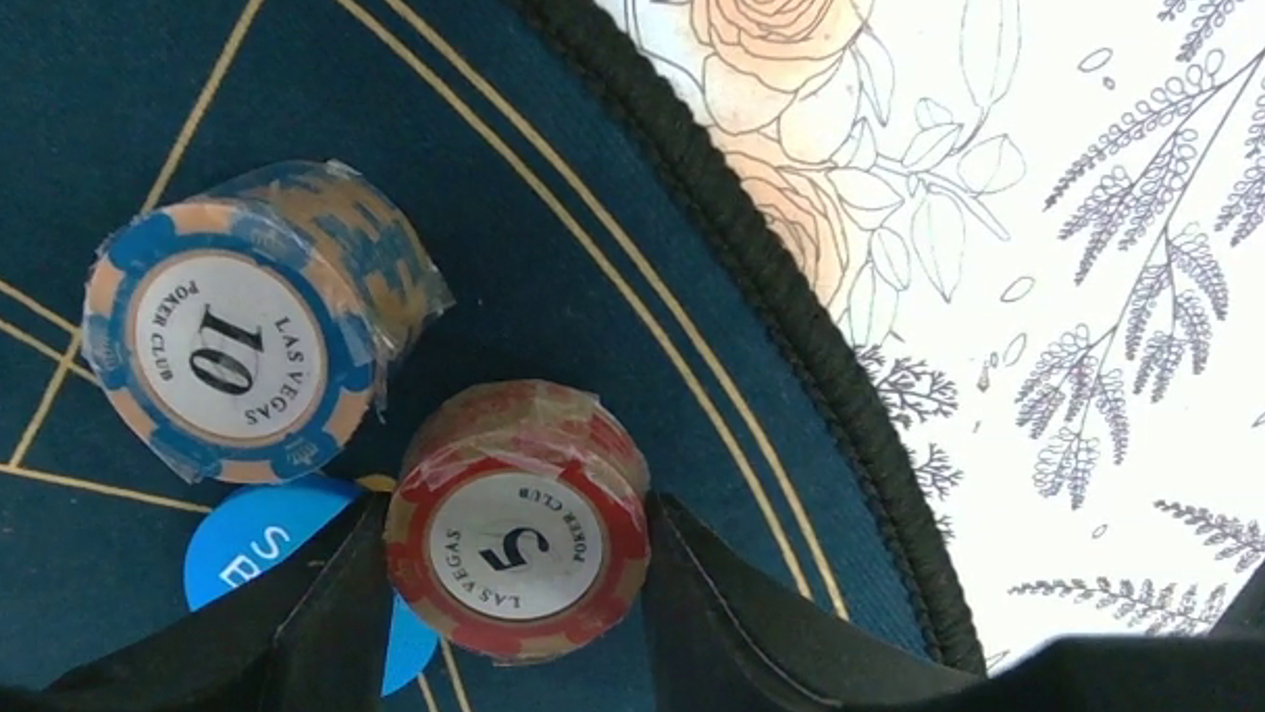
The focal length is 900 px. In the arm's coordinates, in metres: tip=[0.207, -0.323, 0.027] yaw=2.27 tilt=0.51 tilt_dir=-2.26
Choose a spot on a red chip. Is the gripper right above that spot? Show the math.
Red chip: pixel (517, 529)
Spot straight below the gripper: (523, 501)
Offset right in the image ≈ 0.000 m
Offset up in the image ≈ 0.004 m
Image right, in the arm's axes = (cos(yaw), sin(yaw)) = (cos(2.27), sin(2.27)) = (-0.644, 0.765)
Image up, in the arm's axes = (-sin(yaw), cos(yaw)) = (-0.765, -0.644)
Move = offset right × image right + offset up × image up = 0.000 × (-0.644, 0.765) + 0.004 × (-0.765, -0.644) = (-0.003, -0.003) m
Goal = tip + move = (0.207, -0.323) + (-0.003, -0.003) = (0.204, -0.326) m
Length of the move = √((-0.003)² + (-0.003)²) = 0.004 m
Lined up (within 0.02 m)? 0.004 < 0.02, so yes
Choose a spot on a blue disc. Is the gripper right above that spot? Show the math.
Blue disc: pixel (265, 519)
Spot straight below the gripper: (523, 501)
Offset right in the image ≈ -0.048 m
Offset up in the image ≈ -0.009 m
Image right, in the arm's axes = (cos(yaw), sin(yaw)) = (cos(2.27), sin(2.27)) = (-0.644, 0.765)
Image up, in the arm's axes = (-sin(yaw), cos(yaw)) = (-0.765, -0.644)
Move = offset right × image right + offset up × image up = -0.048 × (-0.644, 0.765) + (-0.009) × (-0.765, -0.644) = (0.038, -0.031) m
Goal = tip + move = (0.207, -0.323) + (0.038, -0.031) = (0.245, -0.354) m
Length of the move = √(0.038² + (-0.031)²) = 0.049 m
Lined up (within 0.02 m)? 0.049 ≥ 0.02, so no
